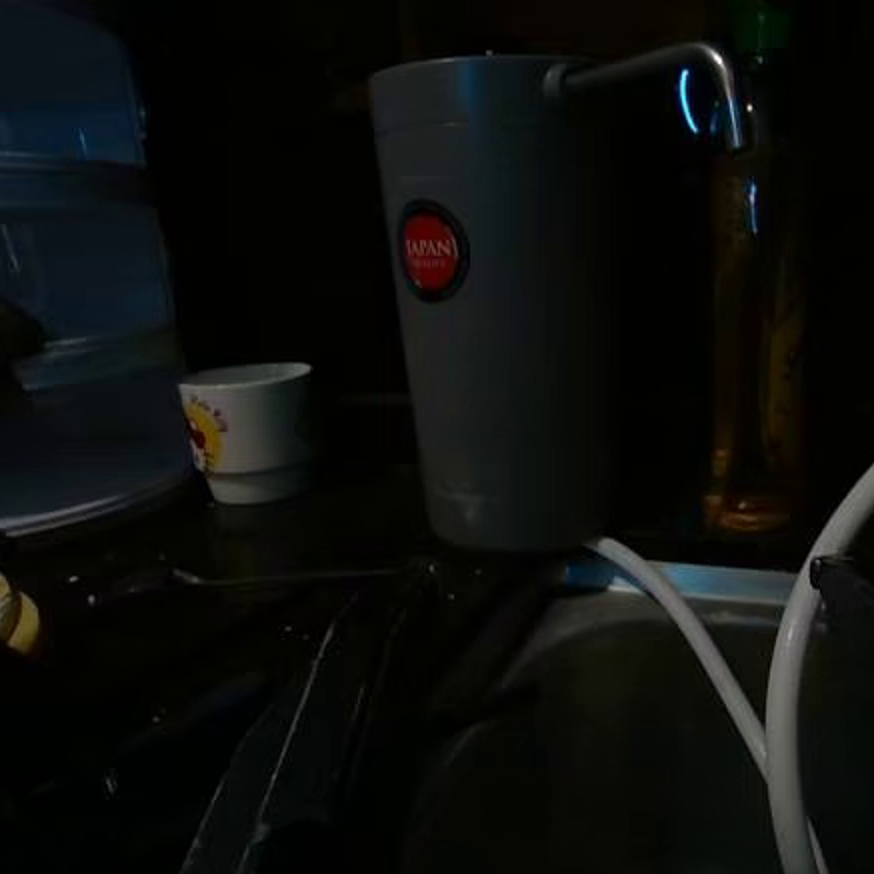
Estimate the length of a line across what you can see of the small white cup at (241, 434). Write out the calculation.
True span ≈ 7.1 cm
Opposite edges: (190, 439), (304, 430)
Span in pixels = sqrt((304 - 190)^2 + (439 - 430)^2) = 114 px
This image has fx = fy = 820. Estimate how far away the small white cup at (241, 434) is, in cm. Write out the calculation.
Depth = focal length * true span / span in pixels = 820 * 7.1 / 114 = 51.1 cm
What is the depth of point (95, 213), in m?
0.514
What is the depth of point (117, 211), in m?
0.531
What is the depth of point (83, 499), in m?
0.497
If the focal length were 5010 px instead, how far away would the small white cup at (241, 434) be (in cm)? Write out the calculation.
Depth = focal length * true span / span in pixels = 5010 * 7.1 / 114 = 312.0 cm
